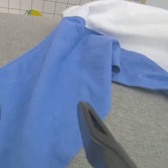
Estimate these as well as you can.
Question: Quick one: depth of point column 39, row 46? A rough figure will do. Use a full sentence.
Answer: Seen from the camera, point column 39, row 46 lies at a depth of 24 cm.

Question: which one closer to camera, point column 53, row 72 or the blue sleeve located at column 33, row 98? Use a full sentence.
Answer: Measured from the camera, the closer of point column 53, row 72 and the blue sleeve located at column 33, row 98 is the blue sleeve located at column 33, row 98.

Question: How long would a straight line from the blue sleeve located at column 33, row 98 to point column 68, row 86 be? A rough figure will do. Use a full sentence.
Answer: The blue sleeve located at column 33, row 98 and point column 68, row 86 sit about 4 cm from each other.

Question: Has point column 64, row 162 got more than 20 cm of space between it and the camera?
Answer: no

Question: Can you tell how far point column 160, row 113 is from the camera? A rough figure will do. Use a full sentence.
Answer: The distance from the camera to point column 160, row 113 comes out to 21 cm.

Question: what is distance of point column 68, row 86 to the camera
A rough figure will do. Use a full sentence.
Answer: The camera is separated from point column 68, row 86 by 20 cm.

